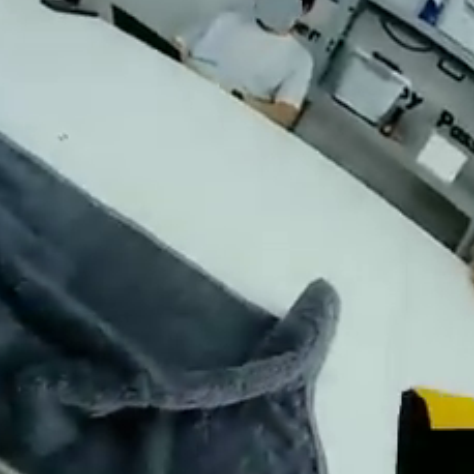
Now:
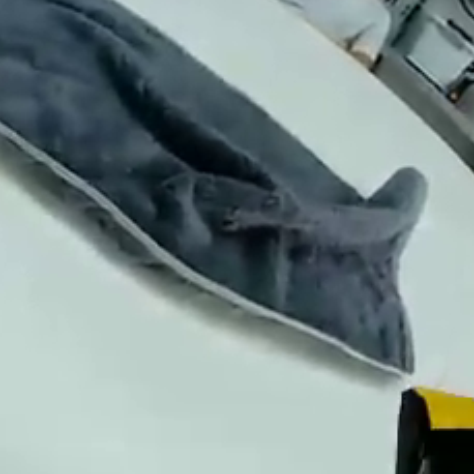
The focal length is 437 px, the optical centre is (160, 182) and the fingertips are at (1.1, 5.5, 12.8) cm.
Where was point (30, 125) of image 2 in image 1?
out of view
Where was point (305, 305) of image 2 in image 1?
out of view
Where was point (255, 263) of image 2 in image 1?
[129, 450]
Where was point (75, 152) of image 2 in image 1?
out of view
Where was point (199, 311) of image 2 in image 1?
out of view
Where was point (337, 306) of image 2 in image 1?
[232, 473]
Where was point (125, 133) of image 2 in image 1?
out of view
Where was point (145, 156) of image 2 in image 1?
[0, 342]
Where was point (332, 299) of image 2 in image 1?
[225, 465]
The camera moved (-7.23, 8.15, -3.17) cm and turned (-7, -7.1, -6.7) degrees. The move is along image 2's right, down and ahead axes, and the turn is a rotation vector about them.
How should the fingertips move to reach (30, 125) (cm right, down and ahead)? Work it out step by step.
Match in image 1: out of view, so can't triangulate
Depth by eye ≈ 28.8 cm
Right of the camera ≈ -9.0 cm
Down from the camera ≈ -4.0 cm
Offset = (right, down, depth) − fingertips = (-9.0, -4.0, 28.8) − (1.1, 5.5, 12.8) = (-10.1, -9.5, 16.0) cm
Would the fingertips close on that exact spot? no
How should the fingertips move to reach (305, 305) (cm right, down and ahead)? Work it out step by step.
Match in image 1: out of view, so can't triangulate
Depth by eye ≈ 28.2 cm
Right of the camera ≈ 10.0 cm
Down from the camera ≈ 8.5 cm
Offset = (right, down, depth) − fingertips = (10.0, 8.5, 28.2) − (1.1, 5.5, 12.8) = (8.9, 3.0, 15.4) cm
Would the fingertips close on that exact spot? no
